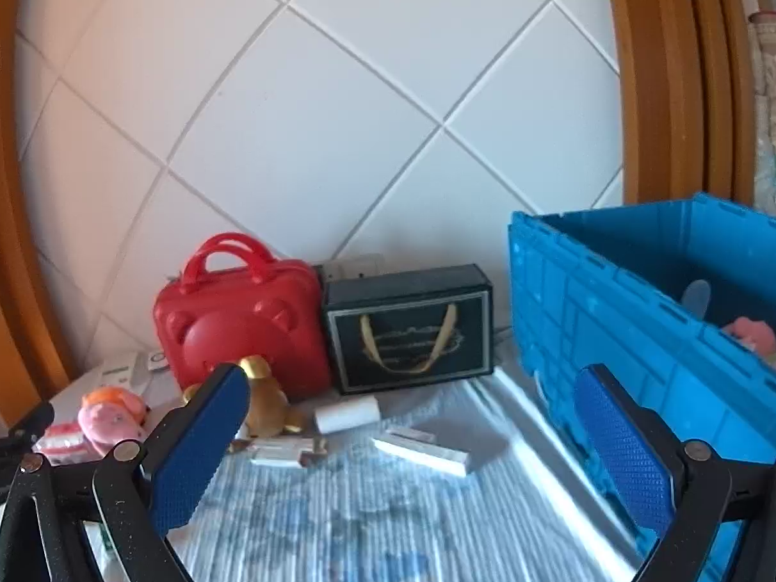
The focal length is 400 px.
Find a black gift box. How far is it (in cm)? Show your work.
Pixel: (421, 326)
Edges: (329, 339), (492, 318)
Apparent size = sqrt((492 - 329)^2 + (339 - 318)^2) = 164 px
Actual size ≈ 27.0 cm
Distance from the camera = focal length * actual size / apparent size = 400 * 27.0 / 164 = 65.9 cm
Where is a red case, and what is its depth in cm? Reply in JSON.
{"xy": [261, 308], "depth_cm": 56.2}
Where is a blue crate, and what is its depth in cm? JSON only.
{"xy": [599, 279], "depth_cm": 33.8}
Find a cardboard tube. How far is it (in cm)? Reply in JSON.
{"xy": [354, 412], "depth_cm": 56.5}
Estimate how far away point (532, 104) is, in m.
0.805
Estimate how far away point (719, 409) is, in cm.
17.5
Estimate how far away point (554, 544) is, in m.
0.335
